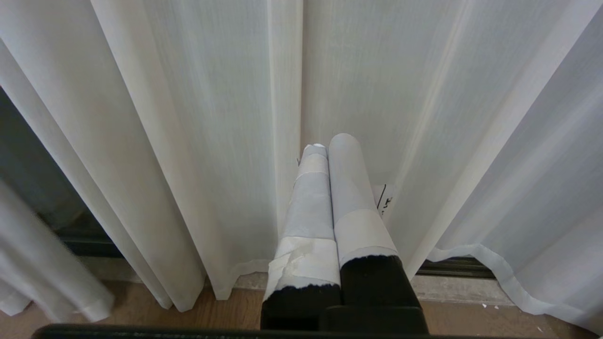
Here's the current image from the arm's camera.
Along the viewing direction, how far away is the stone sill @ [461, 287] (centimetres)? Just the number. 85.7
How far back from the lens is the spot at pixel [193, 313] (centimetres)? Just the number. 81.1
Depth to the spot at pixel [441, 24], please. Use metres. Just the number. 0.369
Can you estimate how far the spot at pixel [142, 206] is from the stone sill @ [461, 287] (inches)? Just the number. 33.4
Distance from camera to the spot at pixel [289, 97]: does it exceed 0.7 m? no
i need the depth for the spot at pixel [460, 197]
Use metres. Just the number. 0.509
